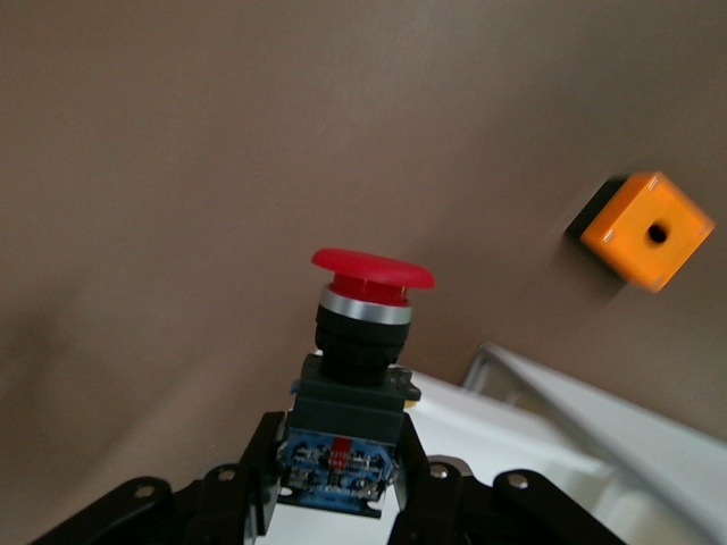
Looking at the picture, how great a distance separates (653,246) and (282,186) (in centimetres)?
33.6

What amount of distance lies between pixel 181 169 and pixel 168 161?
13 mm

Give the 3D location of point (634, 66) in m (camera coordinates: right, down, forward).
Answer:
(0.255, -0.198, 0.414)

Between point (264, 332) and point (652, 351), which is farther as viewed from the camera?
point (652, 351)

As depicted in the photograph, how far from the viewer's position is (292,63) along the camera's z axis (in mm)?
390

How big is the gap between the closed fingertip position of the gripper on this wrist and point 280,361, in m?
0.29

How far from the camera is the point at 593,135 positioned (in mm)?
423

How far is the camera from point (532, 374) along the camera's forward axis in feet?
1.28

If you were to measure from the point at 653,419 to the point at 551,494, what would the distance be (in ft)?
1.50

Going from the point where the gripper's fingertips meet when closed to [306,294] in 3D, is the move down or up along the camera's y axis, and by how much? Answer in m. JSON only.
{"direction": "up", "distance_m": 0.040}

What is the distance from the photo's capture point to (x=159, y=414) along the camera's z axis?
43.7 centimetres

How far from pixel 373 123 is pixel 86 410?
0.39m

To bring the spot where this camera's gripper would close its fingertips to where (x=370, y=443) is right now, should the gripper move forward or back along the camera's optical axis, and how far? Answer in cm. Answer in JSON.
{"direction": "back", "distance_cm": 3.7}

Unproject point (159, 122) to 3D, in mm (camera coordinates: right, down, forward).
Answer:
(-184, -136, 390)

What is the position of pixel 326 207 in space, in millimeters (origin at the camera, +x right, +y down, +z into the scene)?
(-37, -63, 415)

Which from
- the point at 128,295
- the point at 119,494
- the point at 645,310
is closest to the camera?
the point at 119,494

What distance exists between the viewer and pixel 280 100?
0.40 meters

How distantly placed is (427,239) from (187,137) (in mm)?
240

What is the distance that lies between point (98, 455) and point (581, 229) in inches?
20.77

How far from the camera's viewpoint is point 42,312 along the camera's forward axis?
1.345 feet

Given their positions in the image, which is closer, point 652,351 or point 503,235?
point 503,235

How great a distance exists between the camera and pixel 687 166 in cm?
43.6

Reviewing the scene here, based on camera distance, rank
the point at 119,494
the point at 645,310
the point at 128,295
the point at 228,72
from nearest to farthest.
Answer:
the point at 119,494
the point at 228,72
the point at 128,295
the point at 645,310

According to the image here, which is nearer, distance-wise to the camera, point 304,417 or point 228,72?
point 304,417

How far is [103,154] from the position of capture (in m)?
0.39

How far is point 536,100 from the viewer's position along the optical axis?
41.3cm

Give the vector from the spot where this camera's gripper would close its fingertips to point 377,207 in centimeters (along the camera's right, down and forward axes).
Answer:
(2.2, -12.3, 25.5)
